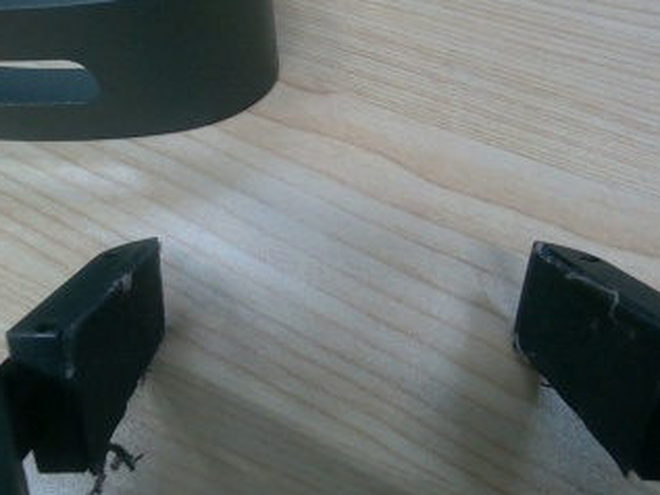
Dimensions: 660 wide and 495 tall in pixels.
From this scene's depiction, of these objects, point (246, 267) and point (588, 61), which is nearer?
point (246, 267)

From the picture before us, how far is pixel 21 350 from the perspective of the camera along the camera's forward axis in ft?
0.20

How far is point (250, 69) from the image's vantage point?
0.471 feet

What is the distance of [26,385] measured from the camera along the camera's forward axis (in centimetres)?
6.1

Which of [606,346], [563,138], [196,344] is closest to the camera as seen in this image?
[606,346]

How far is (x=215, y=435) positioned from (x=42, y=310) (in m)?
0.06

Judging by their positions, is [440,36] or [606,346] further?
[440,36]

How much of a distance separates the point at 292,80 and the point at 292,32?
24 mm

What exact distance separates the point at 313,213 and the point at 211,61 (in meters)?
0.06

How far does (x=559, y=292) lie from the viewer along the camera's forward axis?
87mm

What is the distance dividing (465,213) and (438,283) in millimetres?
25

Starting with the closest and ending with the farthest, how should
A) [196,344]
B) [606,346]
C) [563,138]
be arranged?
[606,346] < [196,344] < [563,138]

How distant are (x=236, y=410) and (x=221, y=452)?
0.034 ft

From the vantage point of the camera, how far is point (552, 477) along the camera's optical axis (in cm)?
11.4

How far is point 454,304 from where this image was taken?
0.425 feet

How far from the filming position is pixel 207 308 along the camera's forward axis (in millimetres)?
126

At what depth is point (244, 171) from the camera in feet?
0.47

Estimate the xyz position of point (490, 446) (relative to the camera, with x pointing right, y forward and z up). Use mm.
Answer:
(40, 116, -50)

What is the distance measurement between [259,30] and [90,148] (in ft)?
0.22

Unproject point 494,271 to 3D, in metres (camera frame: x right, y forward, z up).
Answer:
(0.047, 0.134, -0.007)

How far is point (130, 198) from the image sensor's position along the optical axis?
0.14 m

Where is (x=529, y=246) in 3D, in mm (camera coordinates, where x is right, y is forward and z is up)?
(58, 138, 0)
